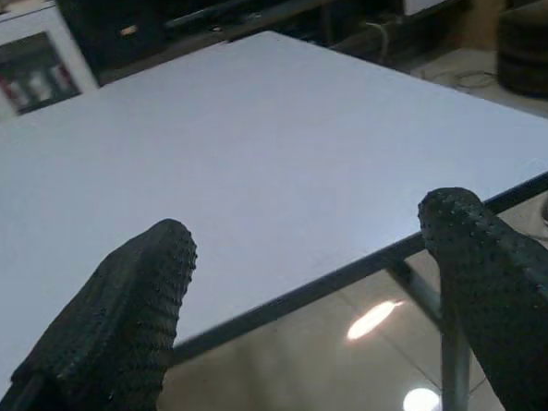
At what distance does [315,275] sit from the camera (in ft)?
0.73

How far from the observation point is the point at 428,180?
26.6 centimetres

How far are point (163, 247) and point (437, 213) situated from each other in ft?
0.22

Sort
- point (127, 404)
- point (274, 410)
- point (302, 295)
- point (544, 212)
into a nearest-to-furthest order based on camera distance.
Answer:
point (127, 404) → point (302, 295) → point (274, 410) → point (544, 212)

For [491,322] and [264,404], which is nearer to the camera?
[491,322]

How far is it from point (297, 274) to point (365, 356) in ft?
2.31

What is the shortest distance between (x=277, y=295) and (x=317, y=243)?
0.05 meters

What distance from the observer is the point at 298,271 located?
0.749 ft

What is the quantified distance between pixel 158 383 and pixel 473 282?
6.8cm

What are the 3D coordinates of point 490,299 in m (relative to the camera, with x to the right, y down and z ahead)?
(0.042, 0.018, 0.072)

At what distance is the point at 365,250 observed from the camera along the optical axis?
0.756ft

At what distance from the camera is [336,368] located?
82.7 centimetres

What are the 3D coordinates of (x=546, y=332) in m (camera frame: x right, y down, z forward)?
(0.044, 0.021, 0.060)

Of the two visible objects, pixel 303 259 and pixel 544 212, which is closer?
pixel 303 259

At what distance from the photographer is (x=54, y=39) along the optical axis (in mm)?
1209

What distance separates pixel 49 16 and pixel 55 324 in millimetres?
1441

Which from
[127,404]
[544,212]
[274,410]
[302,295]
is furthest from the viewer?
[544,212]

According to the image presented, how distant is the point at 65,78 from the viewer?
131.3 cm

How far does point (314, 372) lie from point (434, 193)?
0.82m

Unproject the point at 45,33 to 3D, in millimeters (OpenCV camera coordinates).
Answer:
(-732, -552, 1196)

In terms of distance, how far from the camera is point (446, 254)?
3.50 inches

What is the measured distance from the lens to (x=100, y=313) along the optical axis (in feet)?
0.21

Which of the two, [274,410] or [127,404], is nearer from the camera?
[127,404]
